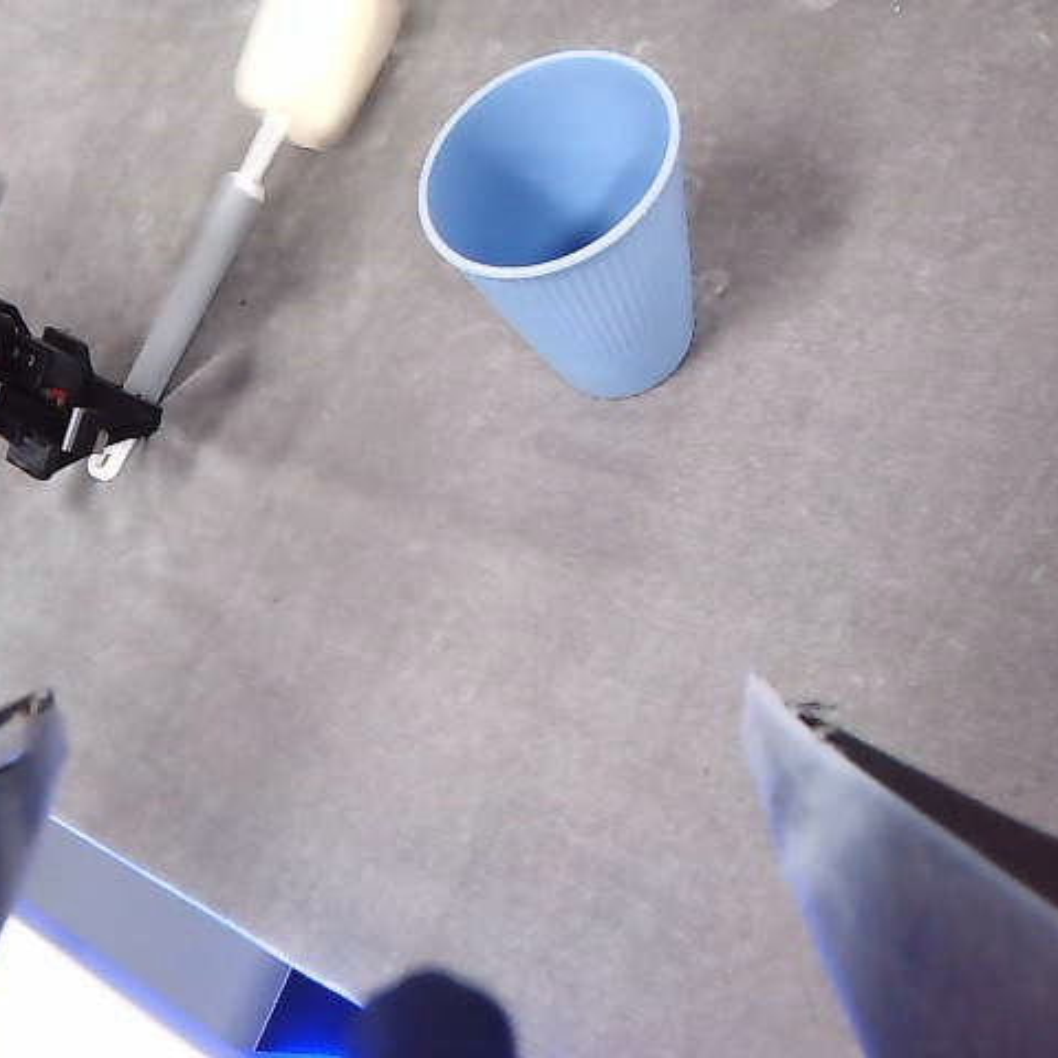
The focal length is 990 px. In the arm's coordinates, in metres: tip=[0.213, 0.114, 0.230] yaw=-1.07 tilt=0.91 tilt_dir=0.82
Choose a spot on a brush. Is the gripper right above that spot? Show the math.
Brush: pixel (197, 274)
Spot straight below the gripper: (667, 905)
Offset right in the image ≈ -0.187 m
Offset up in the image ≈ 0.291 m
Image right, in the arm's axes = (cos(yaw), sin(yaw)) = (cos(-1.07), sin(-1.07)) = (0.480, -0.877)
Image up, in the arm's axes = (-sin(yaw), cos(yaw)) = (0.877, 0.480)
Move = offset right · image right + offset up · image up = -0.187 · (0.480, -0.877) + 0.291 · (0.877, 0.480) = (0.165, 0.304) m
New position = tip + move = (0.213, 0.114) + (0.165, 0.304) = (0.378, 0.418) m
Length of the move = √(0.165² + 0.304²) = 0.346 m
Lined up (within 0.02 m)? 0.346 ≥ 0.02, so no
